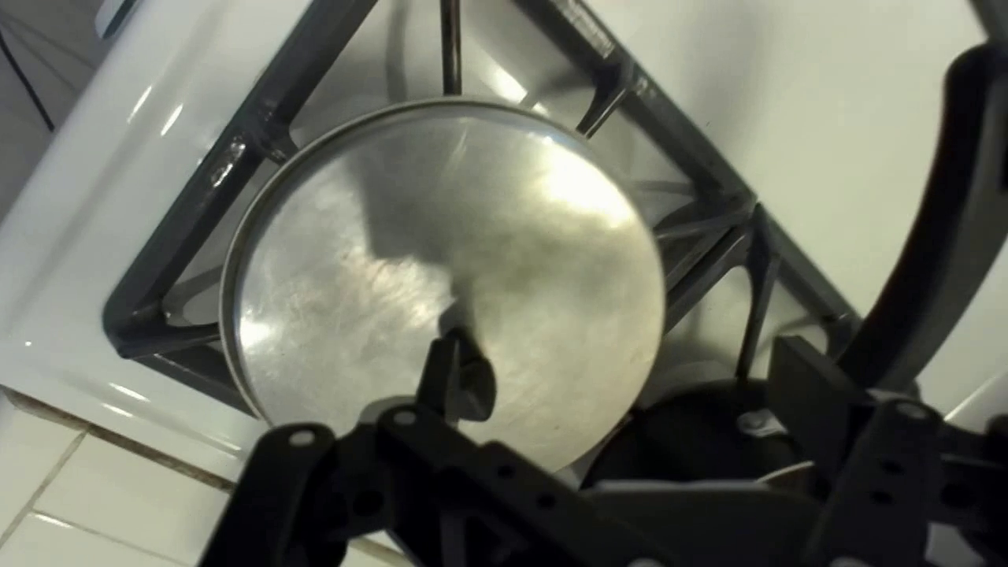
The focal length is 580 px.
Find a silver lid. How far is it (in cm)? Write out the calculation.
Pixel: (446, 207)
Edges: (234, 239), (663, 309)
Span in the image = √((663 − 234)² + (309 − 239)²) = 435 px
Real span ≈ 14.8 cm
Depth = focal length × real span ÷ span in the image = 580 × 14.8 ÷ 435 = 19.7 cm
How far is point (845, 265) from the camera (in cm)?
36.0
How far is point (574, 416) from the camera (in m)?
0.221
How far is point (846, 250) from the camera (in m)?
0.356
